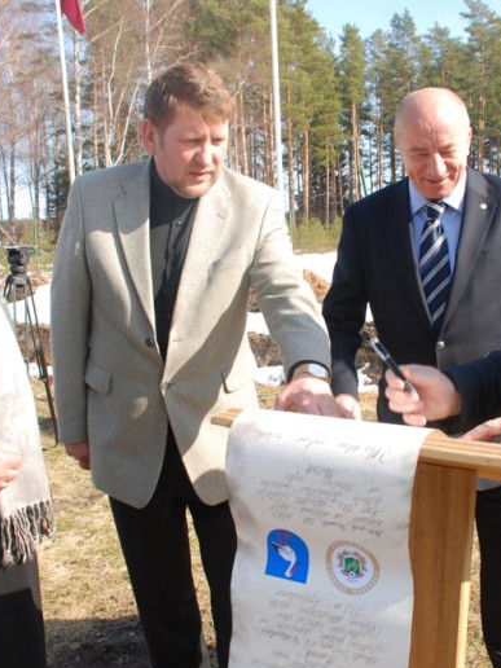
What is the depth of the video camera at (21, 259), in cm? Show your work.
Edges: (4, 250), (35, 250)
Real size ≈ 24.8 cm
Size in the image = 35 − 4 = 31 px
Focal length ≈ 740 px
Distance from the camera = focal length × real size / size in the image = 740 × 24.8 / 31 = 592.0 cm
